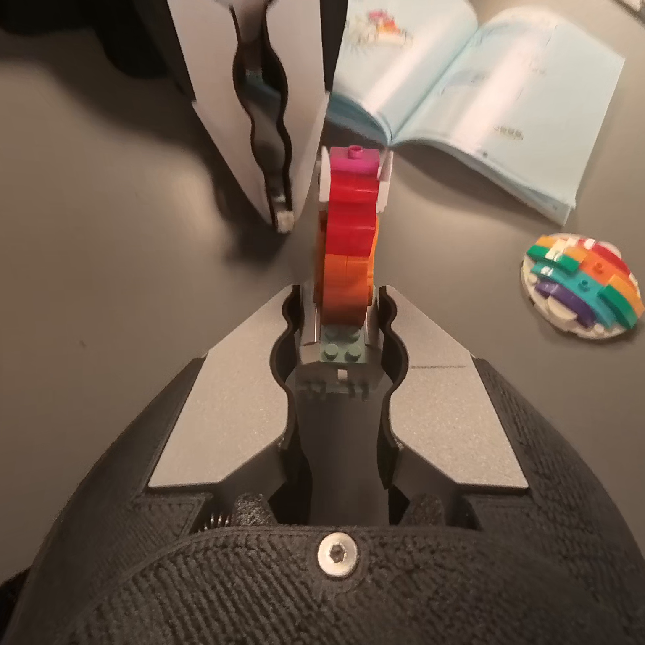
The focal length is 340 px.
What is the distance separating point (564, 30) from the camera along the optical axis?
241 mm

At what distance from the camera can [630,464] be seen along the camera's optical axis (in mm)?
144

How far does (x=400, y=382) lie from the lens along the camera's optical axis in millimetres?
86

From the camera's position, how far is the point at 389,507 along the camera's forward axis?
13.8 cm

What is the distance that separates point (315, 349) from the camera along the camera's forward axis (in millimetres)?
120

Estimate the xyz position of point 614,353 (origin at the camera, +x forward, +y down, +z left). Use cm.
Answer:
(16.5, 1.6, -15.0)

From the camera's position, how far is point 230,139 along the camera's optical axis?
0.538 ft

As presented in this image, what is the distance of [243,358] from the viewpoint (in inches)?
3.79

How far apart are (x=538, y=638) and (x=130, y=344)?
17.3 centimetres

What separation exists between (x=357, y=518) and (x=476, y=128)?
0.226m

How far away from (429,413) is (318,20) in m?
0.177

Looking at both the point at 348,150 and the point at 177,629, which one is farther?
the point at 348,150

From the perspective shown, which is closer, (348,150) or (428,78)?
(348,150)

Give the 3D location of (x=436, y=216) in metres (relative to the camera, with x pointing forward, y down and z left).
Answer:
(0.199, -0.063, -0.069)

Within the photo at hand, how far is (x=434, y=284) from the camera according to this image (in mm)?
181

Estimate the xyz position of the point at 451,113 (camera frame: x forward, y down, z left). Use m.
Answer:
(0.210, -0.133, -0.082)

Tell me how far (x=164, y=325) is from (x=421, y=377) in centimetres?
13.3

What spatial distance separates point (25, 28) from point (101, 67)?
0.071 m

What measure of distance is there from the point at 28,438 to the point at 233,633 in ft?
0.501

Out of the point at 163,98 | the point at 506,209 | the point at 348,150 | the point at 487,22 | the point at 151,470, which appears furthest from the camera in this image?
the point at 487,22

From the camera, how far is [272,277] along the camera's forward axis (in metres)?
0.181

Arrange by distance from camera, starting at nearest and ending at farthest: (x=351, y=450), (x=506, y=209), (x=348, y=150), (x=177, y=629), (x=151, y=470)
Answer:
(x=177, y=629) < (x=151, y=470) < (x=348, y=150) < (x=351, y=450) < (x=506, y=209)

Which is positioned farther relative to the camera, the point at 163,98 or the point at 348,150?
the point at 163,98
